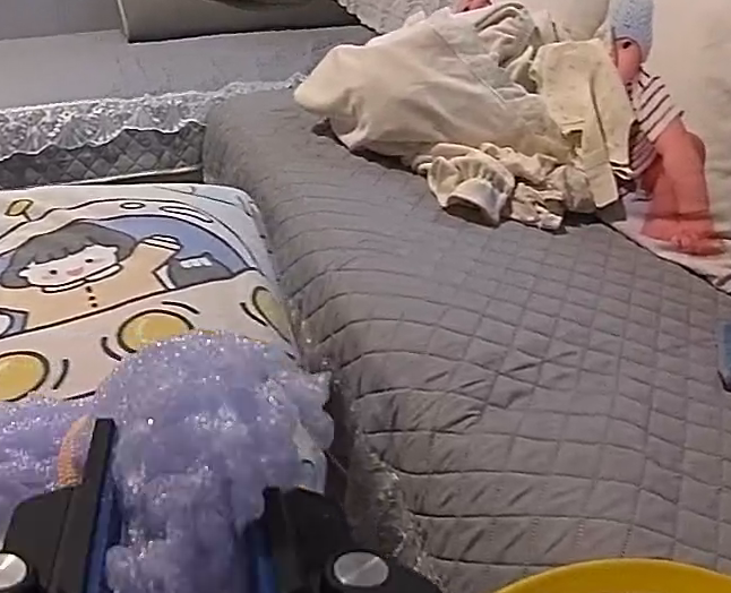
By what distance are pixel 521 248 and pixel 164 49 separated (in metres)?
1.327

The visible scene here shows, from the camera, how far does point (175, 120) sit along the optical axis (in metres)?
1.335

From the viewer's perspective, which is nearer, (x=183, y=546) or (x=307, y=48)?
(x=183, y=546)

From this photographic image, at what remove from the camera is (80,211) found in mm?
525

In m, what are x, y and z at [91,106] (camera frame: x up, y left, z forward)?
(0.387, 0.545, 1.291)

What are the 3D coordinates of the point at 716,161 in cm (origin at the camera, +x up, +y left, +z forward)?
(15.3, -44.2, 76.8)

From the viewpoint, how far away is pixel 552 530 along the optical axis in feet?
1.520

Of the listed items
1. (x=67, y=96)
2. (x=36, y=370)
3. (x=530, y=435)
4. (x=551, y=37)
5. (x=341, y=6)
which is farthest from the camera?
(x=341, y=6)

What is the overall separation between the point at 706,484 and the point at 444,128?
1.980ft

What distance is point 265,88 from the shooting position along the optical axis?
1.386 m

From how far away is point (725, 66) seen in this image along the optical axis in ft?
2.476

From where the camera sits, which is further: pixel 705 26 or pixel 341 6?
pixel 341 6

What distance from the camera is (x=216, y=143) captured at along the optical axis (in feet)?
4.079

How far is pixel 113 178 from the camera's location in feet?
4.345

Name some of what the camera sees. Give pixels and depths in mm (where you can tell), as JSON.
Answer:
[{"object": "grey quilted bed", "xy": [574, 360], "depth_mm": 622}, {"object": "purple foam net", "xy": [180, 546]}]

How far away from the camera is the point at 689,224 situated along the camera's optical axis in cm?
79.5

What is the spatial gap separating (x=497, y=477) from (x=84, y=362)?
317 millimetres

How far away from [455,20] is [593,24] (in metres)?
0.253
